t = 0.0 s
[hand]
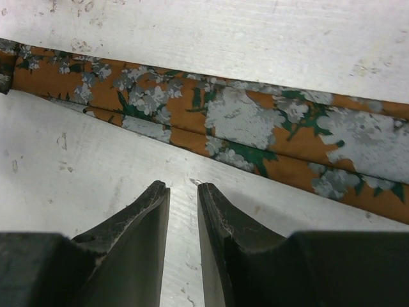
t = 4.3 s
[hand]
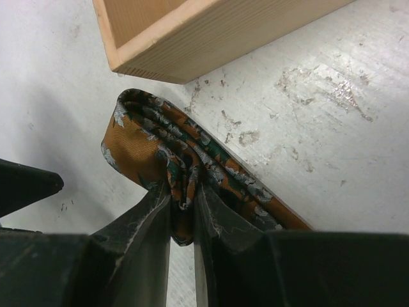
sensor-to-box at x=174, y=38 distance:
10.2 cm
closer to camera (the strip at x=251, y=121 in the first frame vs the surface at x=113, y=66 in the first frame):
the strip at x=251, y=121 in the first frame
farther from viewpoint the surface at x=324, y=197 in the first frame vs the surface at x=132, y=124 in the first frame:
the surface at x=132, y=124 in the first frame
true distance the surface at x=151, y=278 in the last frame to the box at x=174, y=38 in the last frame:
8.2 cm
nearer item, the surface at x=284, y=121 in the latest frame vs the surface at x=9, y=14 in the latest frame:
the surface at x=284, y=121 in the latest frame
